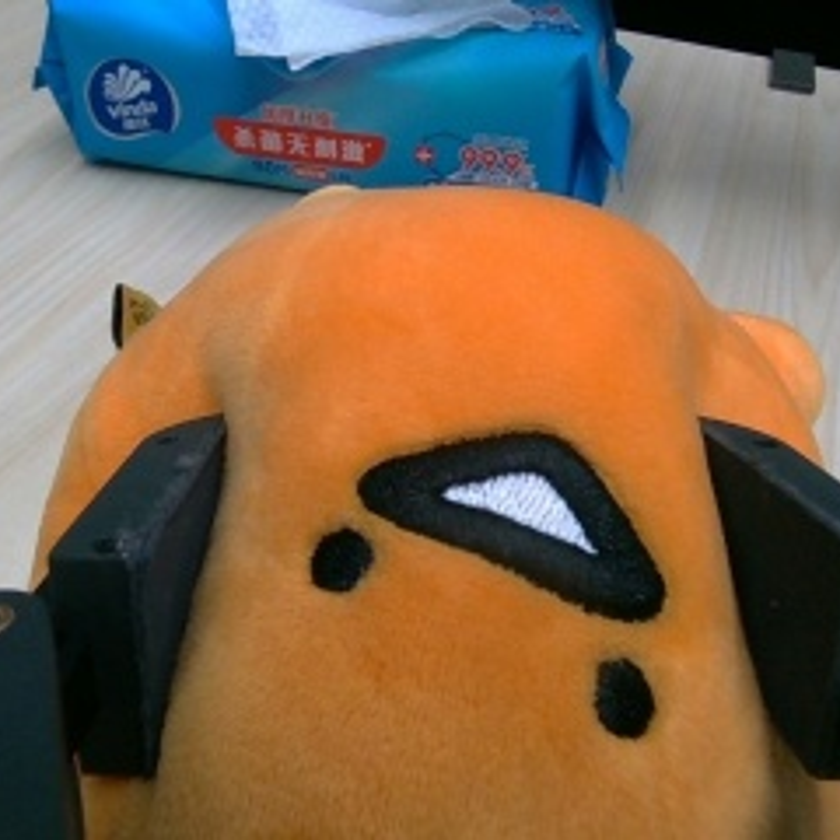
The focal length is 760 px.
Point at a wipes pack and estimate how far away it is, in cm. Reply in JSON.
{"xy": [484, 106], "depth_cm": 24.7}
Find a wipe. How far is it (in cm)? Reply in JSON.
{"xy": [302, 40], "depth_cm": 23.2}
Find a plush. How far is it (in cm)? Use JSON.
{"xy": [467, 673], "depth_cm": 7.2}
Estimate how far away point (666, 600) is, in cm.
7.5
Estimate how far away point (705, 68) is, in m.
0.384
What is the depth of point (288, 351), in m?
0.086
